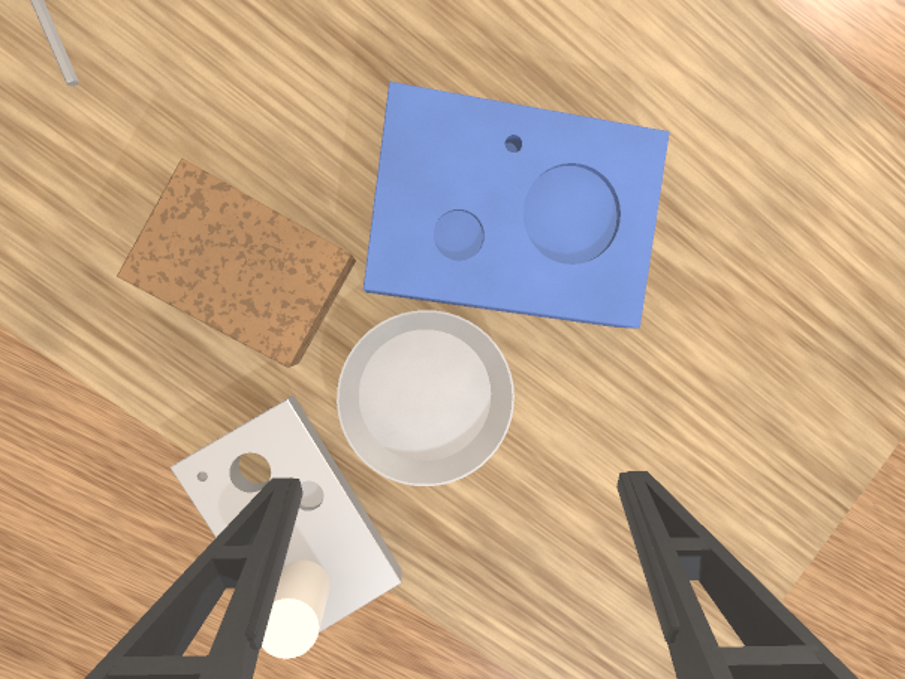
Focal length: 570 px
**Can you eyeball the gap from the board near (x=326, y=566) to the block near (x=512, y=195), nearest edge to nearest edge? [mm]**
About 65 millimetres.

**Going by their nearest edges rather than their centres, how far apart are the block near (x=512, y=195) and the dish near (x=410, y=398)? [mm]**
About 5 millimetres.

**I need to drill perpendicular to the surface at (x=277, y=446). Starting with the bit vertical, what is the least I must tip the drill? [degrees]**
About 0°.

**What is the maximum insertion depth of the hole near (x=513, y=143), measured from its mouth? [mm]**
About 12 millimetres.

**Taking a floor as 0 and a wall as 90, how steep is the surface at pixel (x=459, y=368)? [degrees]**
About 0°.

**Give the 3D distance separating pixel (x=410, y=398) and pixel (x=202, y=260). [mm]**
About 119 millimetres.

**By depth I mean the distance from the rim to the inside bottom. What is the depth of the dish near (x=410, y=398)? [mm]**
About 13 millimetres.

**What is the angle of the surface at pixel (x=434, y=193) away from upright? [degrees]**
About 90°.

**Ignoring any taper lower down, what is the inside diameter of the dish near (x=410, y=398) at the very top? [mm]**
About 87 millimetres.

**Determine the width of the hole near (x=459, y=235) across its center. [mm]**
About 24 millimetres.

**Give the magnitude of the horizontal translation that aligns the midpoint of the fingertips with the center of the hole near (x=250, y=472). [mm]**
About 95 millimetres.

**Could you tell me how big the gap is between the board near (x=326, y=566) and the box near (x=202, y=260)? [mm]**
About 17 millimetres.

